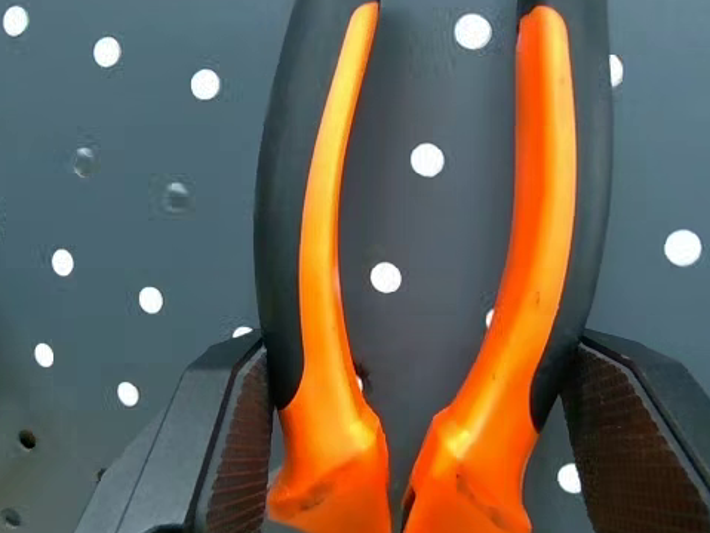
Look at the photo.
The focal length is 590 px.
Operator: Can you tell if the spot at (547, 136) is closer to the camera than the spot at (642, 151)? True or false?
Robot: True
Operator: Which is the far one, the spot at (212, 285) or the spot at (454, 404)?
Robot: The spot at (212, 285)
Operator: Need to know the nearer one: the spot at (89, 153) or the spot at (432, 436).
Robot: The spot at (432, 436)
